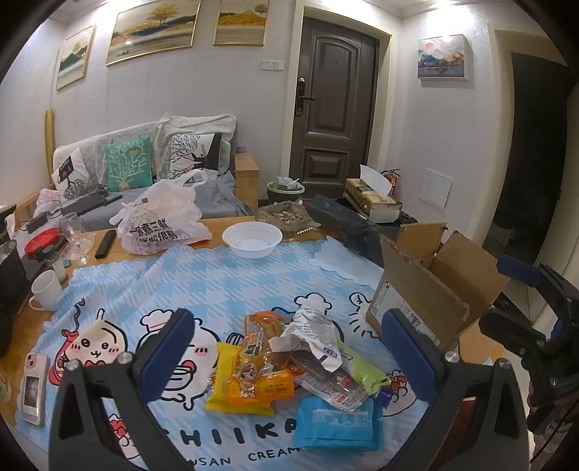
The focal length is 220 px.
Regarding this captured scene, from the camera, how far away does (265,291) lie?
16.25 inches

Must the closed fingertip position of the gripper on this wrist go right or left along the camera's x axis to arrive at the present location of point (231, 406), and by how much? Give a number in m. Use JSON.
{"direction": "left", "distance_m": 0.066}

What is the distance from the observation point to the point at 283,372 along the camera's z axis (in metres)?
0.229

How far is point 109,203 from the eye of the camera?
1.053 meters

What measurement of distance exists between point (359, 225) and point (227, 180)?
1105 millimetres

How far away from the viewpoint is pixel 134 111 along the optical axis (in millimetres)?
1193

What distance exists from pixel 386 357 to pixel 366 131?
2.308 metres

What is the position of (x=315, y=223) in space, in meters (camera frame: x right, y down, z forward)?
(0.079, -0.063, 0.642)

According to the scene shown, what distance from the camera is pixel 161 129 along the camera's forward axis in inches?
49.65

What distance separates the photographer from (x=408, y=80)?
146.1 centimetres

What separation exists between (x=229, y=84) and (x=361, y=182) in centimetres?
145.6

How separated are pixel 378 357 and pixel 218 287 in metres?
0.313

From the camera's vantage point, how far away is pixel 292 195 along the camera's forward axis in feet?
4.905

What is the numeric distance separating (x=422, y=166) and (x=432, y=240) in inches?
67.91

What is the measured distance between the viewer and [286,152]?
1754mm

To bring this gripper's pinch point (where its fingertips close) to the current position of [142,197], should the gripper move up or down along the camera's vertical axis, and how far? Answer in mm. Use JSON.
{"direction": "up", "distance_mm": 140}

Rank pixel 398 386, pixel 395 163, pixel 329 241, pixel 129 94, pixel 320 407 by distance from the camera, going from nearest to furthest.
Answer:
1. pixel 320 407
2. pixel 398 386
3. pixel 329 241
4. pixel 129 94
5. pixel 395 163

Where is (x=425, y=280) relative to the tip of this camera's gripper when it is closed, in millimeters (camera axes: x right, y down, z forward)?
(153, 5, 82)

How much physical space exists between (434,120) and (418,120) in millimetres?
198

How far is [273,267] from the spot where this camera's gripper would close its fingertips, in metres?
0.352

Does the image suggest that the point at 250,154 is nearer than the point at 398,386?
No

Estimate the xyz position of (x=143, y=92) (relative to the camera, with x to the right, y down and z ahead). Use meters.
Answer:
(-1.135, -1.200, 1.140)

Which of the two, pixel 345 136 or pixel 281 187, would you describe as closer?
pixel 281 187

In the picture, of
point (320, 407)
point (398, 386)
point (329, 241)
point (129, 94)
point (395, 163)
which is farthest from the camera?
point (395, 163)

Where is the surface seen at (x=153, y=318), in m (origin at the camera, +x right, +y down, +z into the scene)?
(-0.233, 0.126, 0.318)

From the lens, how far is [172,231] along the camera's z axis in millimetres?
443
